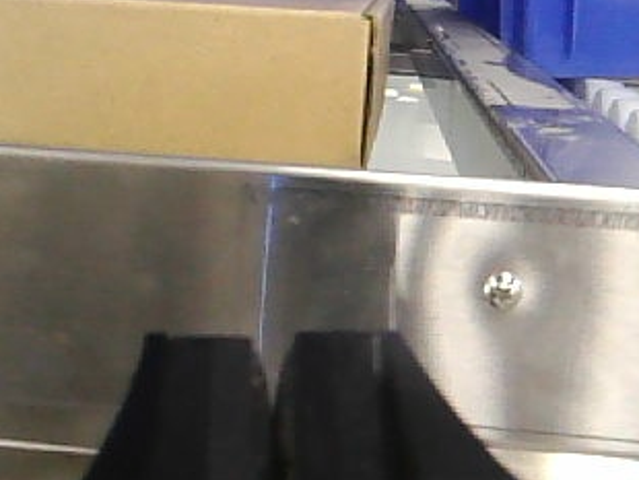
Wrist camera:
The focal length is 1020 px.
Question: how far away is the surface at (384, 182) from the camera in this shot
Reply in plain English.
Answer: Estimated at 25 centimetres.

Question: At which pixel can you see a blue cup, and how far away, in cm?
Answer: The camera can't see the blue cup from here.

Question: At which pixel can you see the plain tan cardboard box, and how far away, in cm?
Answer: (46, 60), 33 centimetres

Question: Can you tell me whether the surface at (264, 275) or the surface at (384, 419) is closer to the camera? Reply in plain English.
Answer: That's the surface at (384, 419).

